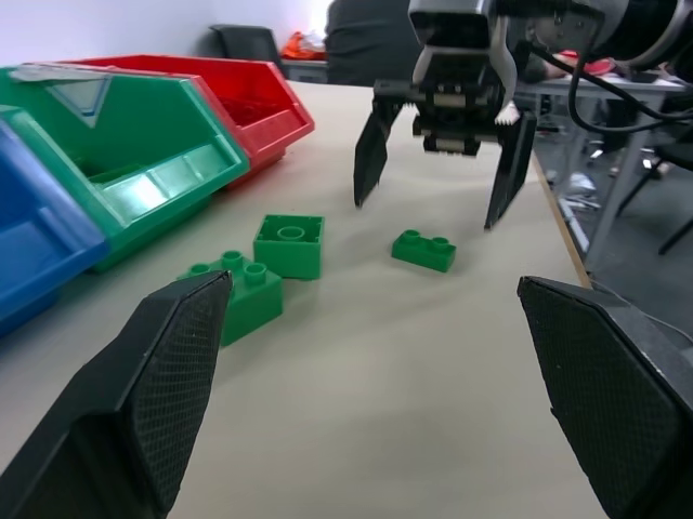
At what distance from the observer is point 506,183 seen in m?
0.24

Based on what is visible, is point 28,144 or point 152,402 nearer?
point 152,402

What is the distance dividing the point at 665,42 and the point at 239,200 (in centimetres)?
31.7

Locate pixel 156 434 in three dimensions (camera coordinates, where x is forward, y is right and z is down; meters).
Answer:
(0.063, -0.028, 0.026)

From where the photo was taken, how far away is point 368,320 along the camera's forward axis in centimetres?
19.1

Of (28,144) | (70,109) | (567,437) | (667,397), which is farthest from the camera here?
(70,109)

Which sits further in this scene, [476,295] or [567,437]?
[476,295]

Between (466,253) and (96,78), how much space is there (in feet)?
0.87

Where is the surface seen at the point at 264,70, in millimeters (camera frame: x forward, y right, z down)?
(372, -71, -167)

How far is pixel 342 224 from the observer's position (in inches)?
10.69

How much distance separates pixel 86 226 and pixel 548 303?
0.17m

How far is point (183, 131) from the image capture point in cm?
28.0

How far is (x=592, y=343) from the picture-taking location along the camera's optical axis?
0.237 feet

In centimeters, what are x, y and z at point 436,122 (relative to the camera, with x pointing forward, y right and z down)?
(26.9, 5.8, -8.8)

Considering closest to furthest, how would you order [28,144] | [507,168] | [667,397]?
[667,397], [28,144], [507,168]

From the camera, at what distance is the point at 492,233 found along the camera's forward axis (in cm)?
26.9

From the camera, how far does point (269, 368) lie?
0.537ft

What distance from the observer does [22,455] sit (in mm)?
53

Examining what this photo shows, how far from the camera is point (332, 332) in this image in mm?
183

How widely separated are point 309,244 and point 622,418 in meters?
0.15

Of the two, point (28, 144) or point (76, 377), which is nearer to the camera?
point (76, 377)

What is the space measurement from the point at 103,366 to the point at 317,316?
133mm

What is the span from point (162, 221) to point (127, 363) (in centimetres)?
16.7
